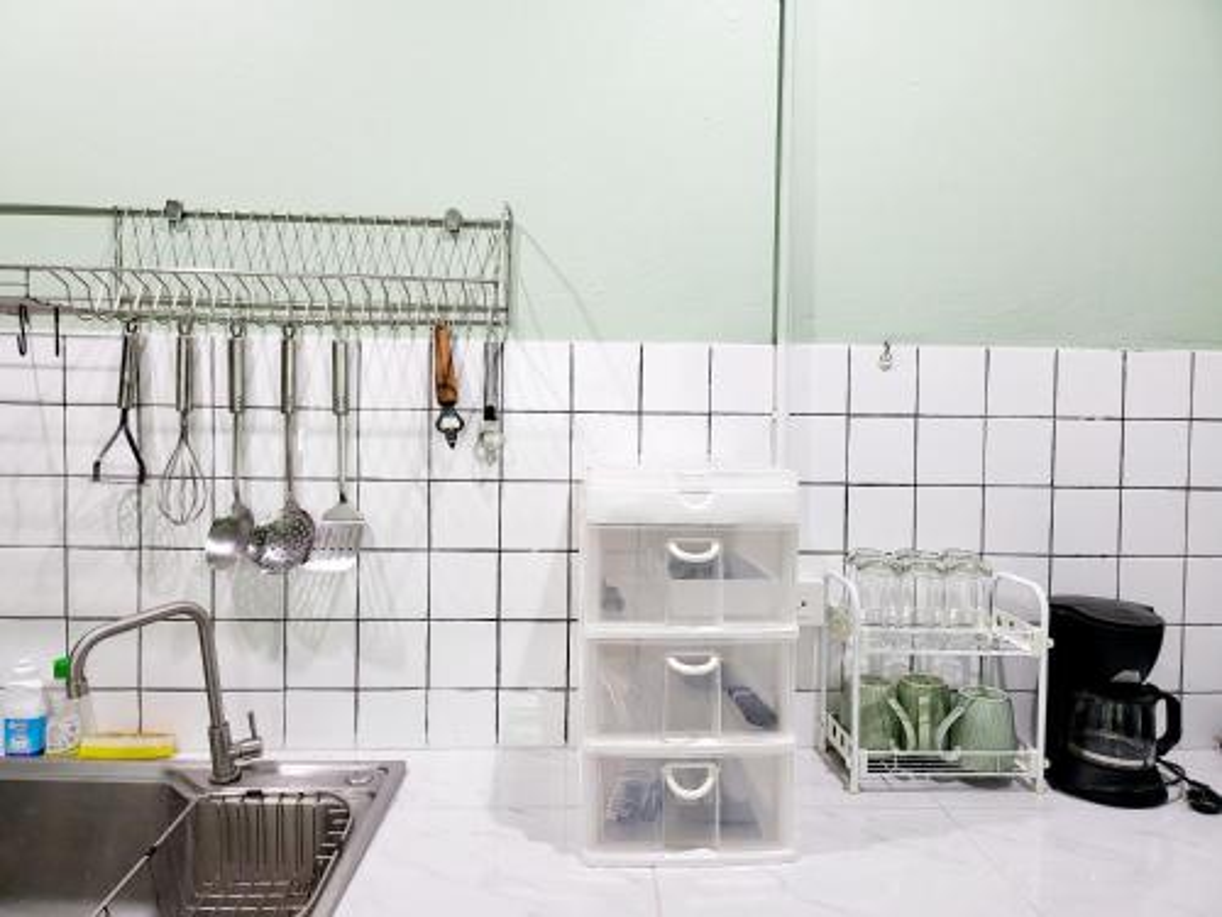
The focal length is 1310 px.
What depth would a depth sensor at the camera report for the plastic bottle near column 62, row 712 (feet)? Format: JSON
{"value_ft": 5.9}
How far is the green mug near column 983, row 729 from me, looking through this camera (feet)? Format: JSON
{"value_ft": 5.8}
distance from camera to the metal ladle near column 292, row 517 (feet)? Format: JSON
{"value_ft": 5.9}
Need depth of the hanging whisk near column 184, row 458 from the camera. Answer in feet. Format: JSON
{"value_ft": 6.0}
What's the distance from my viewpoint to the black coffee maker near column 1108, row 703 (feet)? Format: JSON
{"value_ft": 5.6}
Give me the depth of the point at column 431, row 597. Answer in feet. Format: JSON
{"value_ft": 6.1}
